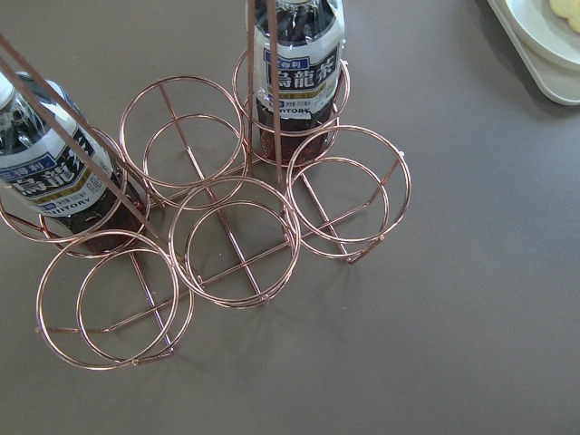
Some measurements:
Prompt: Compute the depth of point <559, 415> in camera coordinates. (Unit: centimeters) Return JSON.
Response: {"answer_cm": 36}

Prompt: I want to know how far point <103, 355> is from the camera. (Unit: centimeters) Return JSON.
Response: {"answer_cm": 32}

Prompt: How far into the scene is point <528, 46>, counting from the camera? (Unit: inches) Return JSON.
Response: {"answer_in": 18}

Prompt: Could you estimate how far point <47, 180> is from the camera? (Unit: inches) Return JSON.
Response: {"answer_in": 9}

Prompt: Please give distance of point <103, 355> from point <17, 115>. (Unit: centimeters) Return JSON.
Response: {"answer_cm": 19}

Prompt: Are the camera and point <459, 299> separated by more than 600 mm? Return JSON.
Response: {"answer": false}

